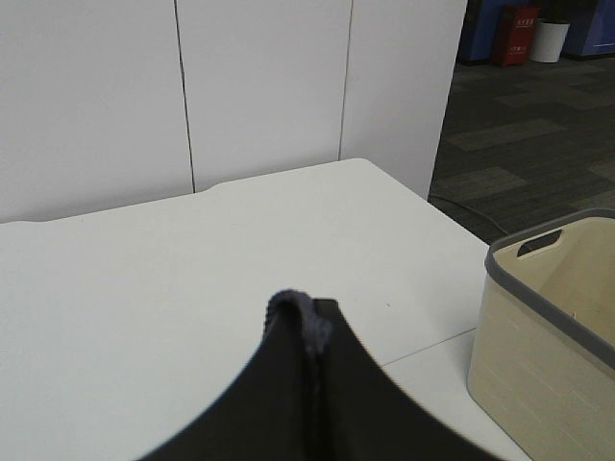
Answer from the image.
lens-to-point at 336,17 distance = 110.8 cm
range to the point at 124,211 = 100.8 cm
nearest to cam (the point at 258,435|the point at 91,214) = the point at 258,435
spatial distance the point at 258,435 to the point at 20,428 = 64.7 cm
the point at 106,251 z-depth = 88.4 cm
